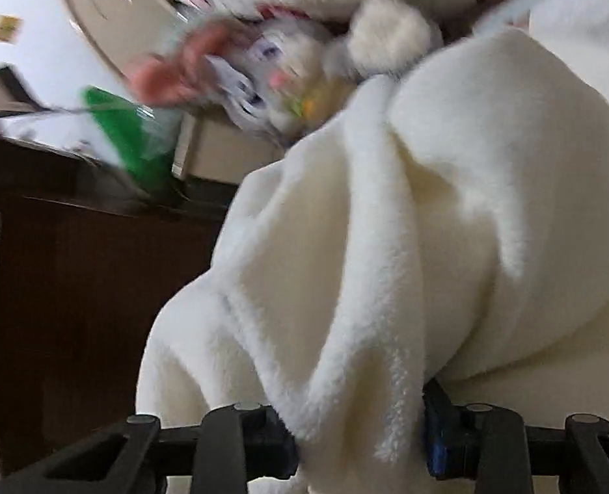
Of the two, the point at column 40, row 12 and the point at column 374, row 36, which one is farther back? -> The point at column 40, row 12.
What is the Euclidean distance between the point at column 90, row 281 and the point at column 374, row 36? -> About 47.0 centimeters.
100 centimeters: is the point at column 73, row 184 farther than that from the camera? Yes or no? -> No.
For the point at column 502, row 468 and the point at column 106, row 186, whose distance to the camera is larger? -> The point at column 106, row 186.
